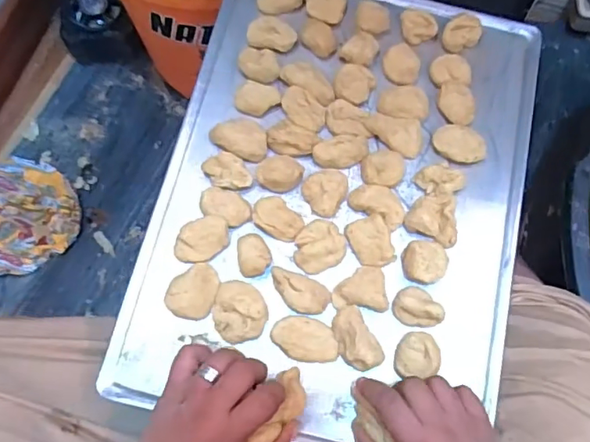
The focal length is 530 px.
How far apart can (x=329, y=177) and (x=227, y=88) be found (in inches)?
5.64

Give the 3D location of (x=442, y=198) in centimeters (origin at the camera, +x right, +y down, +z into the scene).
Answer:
(13.4, -2.0, 47.6)

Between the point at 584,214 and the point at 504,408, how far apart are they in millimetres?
253

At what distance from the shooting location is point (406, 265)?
0.468 meters

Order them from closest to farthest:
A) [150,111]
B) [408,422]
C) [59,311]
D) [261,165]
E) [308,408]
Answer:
[408,422] → [308,408] → [261,165] → [59,311] → [150,111]

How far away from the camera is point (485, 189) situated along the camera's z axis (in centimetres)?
50.1

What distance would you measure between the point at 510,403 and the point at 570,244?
0.208 meters

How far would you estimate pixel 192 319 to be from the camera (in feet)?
1.504

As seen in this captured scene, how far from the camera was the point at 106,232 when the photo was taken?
0.859m

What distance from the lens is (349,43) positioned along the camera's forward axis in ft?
1.721

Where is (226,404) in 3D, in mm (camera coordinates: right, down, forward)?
(-49, 132, 378)

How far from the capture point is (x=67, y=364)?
45.9 centimetres

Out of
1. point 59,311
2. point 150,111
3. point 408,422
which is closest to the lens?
point 408,422

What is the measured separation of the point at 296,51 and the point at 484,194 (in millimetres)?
234

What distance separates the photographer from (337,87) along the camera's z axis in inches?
20.69

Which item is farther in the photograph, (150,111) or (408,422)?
(150,111)

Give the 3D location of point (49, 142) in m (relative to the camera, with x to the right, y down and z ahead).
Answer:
(-0.396, -0.126, 0.885)

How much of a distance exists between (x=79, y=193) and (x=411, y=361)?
2.095ft

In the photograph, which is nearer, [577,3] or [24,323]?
[24,323]

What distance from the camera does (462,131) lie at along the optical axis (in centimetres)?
50.6

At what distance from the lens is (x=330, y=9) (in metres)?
0.549

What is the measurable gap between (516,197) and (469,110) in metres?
0.096

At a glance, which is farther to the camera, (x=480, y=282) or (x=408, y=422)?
(x=480, y=282)
